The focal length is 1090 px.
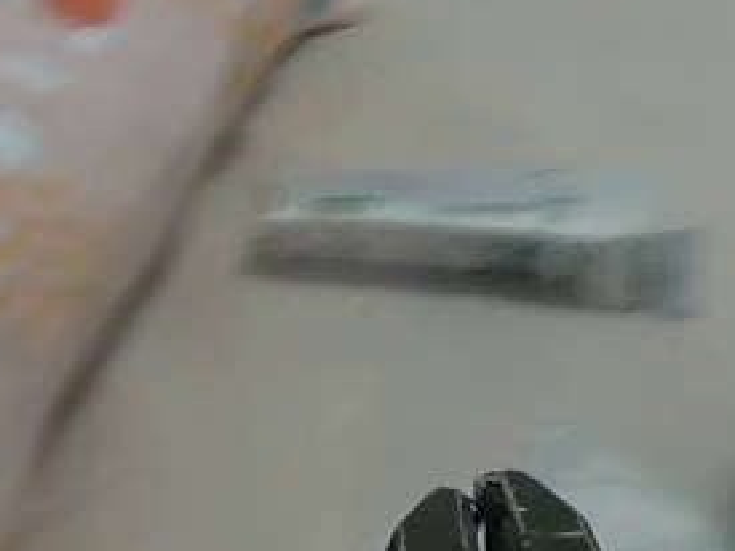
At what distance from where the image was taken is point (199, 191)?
0.463 metres

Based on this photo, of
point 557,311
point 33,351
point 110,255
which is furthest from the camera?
point 557,311

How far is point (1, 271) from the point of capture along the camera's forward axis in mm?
296

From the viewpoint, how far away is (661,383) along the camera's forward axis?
0.349m

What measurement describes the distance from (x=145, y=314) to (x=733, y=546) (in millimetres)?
222

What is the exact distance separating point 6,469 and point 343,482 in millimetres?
101

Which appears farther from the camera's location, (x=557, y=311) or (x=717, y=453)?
(x=557, y=311)

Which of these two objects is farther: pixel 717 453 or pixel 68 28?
pixel 68 28

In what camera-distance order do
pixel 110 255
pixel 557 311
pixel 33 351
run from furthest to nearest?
pixel 557 311
pixel 110 255
pixel 33 351

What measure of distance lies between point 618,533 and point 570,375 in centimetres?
6.8

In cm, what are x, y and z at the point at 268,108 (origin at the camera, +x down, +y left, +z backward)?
(-7.5, 4.5, -51.6)

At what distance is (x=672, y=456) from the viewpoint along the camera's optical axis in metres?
0.324

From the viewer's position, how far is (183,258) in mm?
430

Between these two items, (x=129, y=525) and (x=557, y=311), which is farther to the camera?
(x=557, y=311)

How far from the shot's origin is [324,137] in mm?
488

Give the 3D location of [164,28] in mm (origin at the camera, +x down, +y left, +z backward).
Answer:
(-85, 71, -396)

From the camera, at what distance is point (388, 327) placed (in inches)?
15.16

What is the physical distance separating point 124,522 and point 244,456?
0.042 metres

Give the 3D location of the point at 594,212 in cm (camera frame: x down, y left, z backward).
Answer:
(-2.1, -7.7, -37.6)

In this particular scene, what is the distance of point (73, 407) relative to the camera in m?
0.369

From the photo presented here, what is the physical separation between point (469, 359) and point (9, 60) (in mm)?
173

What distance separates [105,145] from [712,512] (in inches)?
8.45

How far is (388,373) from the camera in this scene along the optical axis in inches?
14.46
